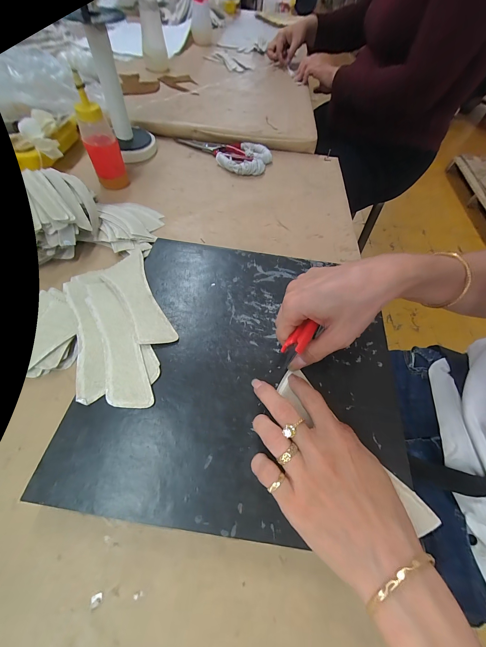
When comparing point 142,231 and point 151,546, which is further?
point 142,231

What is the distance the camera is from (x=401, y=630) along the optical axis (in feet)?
0.427

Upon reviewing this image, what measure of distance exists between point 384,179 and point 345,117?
0.713 feet

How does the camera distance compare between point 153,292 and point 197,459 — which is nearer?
point 197,459

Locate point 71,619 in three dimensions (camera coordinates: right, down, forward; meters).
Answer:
(-0.120, 0.207, 0.172)

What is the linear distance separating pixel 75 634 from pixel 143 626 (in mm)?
46

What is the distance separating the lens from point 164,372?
9.60 inches

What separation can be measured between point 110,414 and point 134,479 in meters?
0.059

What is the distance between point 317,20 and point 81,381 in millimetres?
1162

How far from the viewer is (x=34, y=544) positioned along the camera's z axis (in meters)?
0.191

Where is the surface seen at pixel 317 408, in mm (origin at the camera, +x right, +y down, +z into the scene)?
(61, 70, 200)

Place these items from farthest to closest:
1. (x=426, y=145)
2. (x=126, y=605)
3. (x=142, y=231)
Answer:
1. (x=426, y=145)
2. (x=142, y=231)
3. (x=126, y=605)

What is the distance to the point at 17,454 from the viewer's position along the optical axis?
0.719 ft

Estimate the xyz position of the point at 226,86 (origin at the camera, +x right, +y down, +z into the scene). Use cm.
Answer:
(-4.8, -67.7, 69.8)

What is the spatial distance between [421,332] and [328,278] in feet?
1.101

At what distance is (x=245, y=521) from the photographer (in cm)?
18.8

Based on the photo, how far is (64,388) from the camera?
249mm

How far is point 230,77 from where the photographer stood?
0.739 meters

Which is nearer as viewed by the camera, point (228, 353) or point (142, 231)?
point (228, 353)

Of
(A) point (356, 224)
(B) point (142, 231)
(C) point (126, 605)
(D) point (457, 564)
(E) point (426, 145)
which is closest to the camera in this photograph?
(C) point (126, 605)

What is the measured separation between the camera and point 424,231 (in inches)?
62.97

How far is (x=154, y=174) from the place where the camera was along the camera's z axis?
1.512 ft

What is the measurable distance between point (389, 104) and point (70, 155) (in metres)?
0.786
